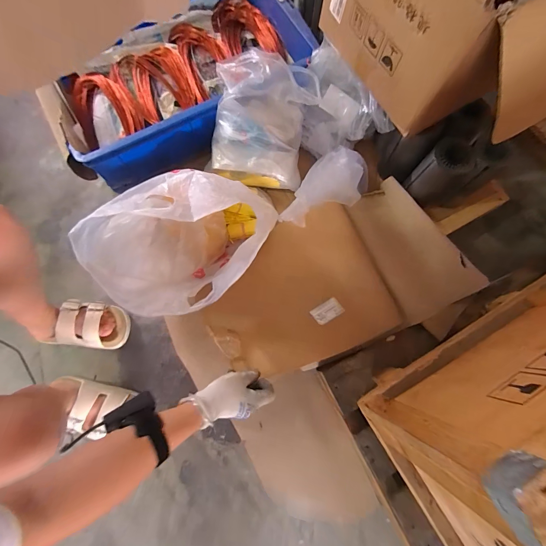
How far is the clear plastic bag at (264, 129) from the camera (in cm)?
72.2
